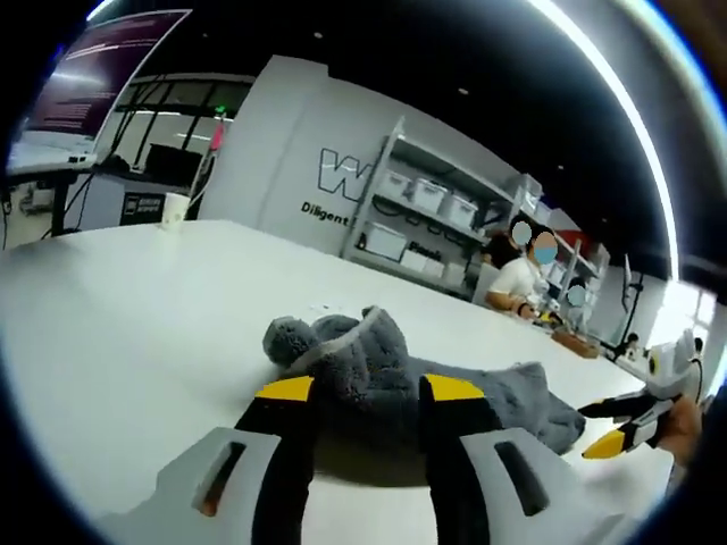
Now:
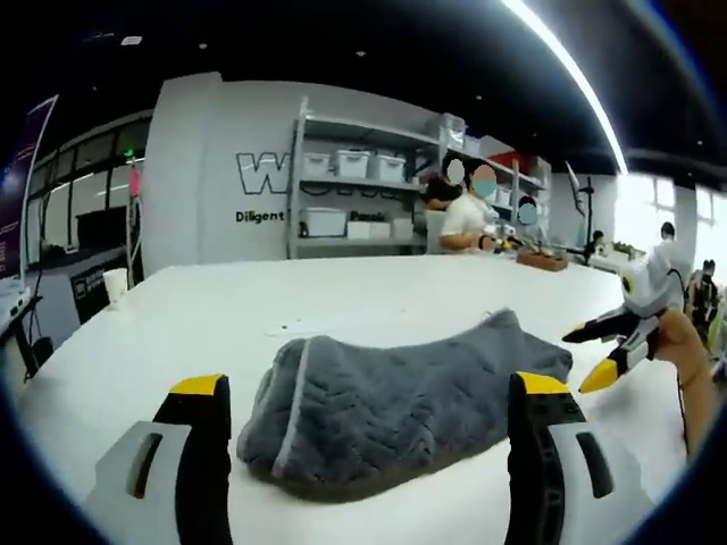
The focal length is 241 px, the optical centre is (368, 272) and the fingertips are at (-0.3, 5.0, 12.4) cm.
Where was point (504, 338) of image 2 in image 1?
[531, 386]
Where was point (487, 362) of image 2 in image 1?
[514, 397]
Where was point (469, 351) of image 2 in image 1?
[499, 383]
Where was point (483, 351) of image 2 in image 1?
[511, 388]
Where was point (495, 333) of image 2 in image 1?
[523, 379]
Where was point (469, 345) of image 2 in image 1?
[499, 379]
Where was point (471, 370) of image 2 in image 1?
[498, 398]
